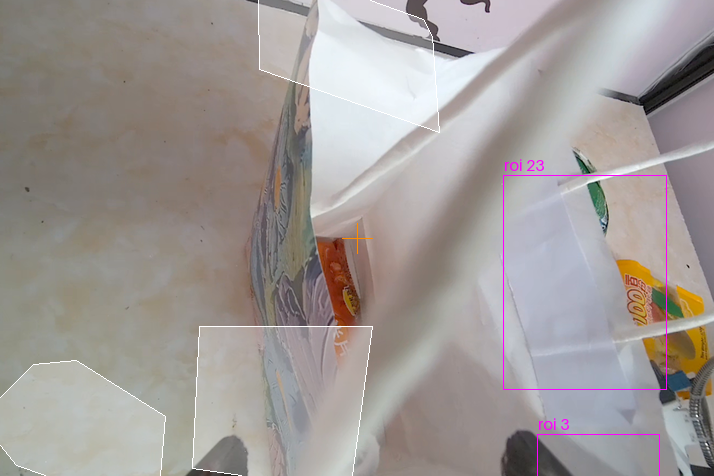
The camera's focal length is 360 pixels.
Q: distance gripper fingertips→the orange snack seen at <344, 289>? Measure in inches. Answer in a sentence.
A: It's 10.3 inches.
